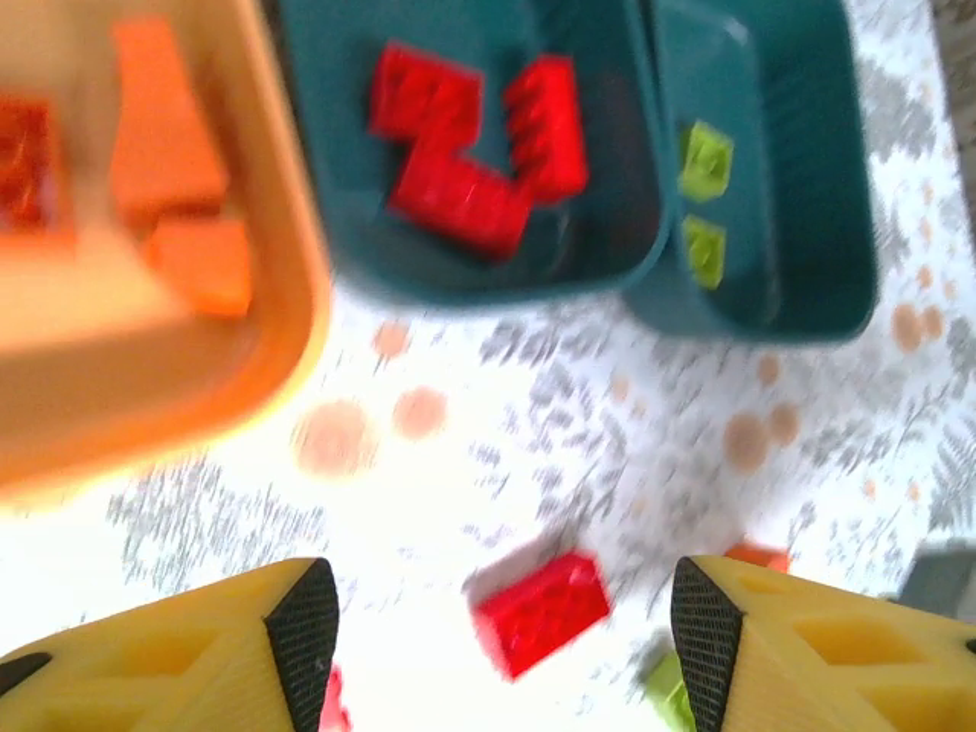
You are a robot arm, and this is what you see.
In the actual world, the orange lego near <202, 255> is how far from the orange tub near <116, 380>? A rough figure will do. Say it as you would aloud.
six centimetres
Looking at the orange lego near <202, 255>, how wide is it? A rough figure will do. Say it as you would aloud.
three centimetres
